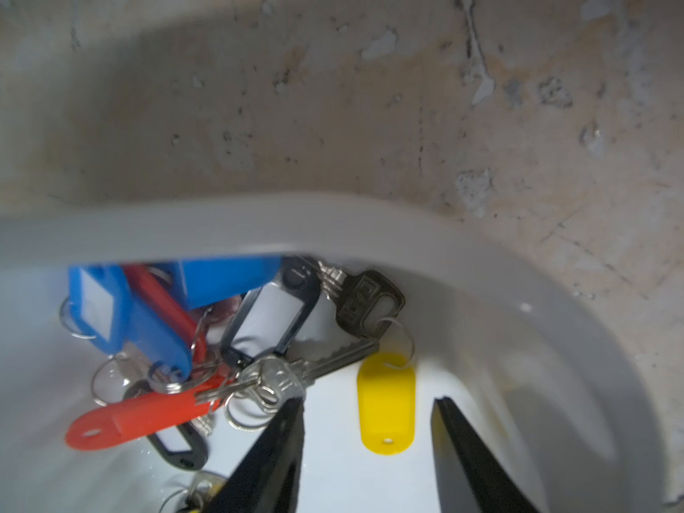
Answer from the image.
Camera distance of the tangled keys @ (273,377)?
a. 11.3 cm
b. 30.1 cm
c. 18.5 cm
a.
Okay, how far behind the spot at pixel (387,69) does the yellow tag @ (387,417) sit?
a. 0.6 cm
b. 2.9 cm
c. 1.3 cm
b.
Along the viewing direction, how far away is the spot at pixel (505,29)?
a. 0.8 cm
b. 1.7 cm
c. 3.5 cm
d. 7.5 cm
d.
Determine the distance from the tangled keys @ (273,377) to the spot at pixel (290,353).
1.0 cm
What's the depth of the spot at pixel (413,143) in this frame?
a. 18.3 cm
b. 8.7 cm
b.
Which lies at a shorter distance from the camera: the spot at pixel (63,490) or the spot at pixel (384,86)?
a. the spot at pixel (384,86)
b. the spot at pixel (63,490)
a.
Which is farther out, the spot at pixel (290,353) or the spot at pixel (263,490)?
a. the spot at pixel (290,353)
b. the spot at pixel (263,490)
a.
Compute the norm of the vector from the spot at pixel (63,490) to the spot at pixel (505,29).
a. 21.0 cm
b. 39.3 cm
a.
